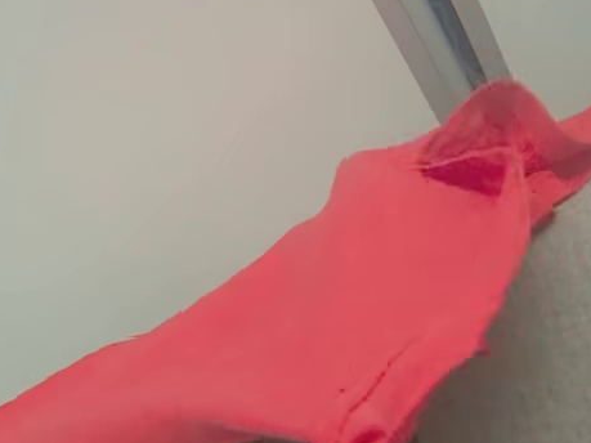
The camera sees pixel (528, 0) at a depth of 505 mm.
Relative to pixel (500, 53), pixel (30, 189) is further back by 159 mm.
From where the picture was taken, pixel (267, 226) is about 649 mm away.
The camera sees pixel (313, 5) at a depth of 538 mm.
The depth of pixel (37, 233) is 717 mm.
